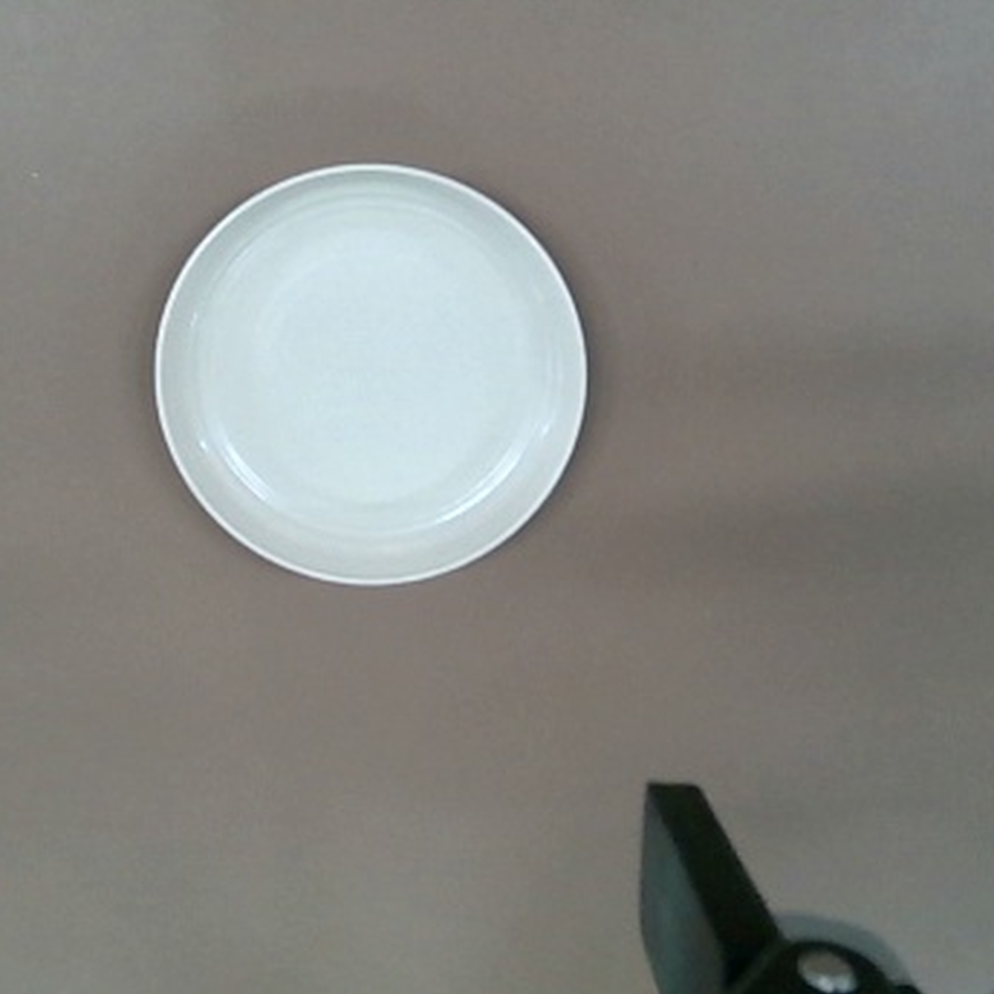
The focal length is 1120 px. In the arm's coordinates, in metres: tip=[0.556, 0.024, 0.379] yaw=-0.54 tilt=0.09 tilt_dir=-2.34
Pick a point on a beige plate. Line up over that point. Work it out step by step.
Beige plate: pixel (374, 374)
Where the gripper would land: (383, 364)
Gap right in the picture ≈ -0.004 m
Gap up in the picture ≈ -0.005 m
Picture right, in the arm's axes = (cos(yaw), sin(yaw)) = (cos(-0.54), sin(-0.54)) = (0.858, -0.514)
Picture up, in the arm's axes = (-sin(yaw), cos(yaw)) = (0.514, 0.858)
Move = gap right · picture right + gap up · picture up = -0.004 · (0.858, -0.514) + (-0.005) · (0.514, 0.858) = (-0.006, -0.002) m
New position = tip + move = (0.556, 0.024) + (-0.006, -0.002) = (0.550, 0.022) m
Length of the move = √((-0.006)² + (-0.002)²) = 0.006 m
Lined up before the move (within 0.02 m)? 0.006 < 0.02, so yes
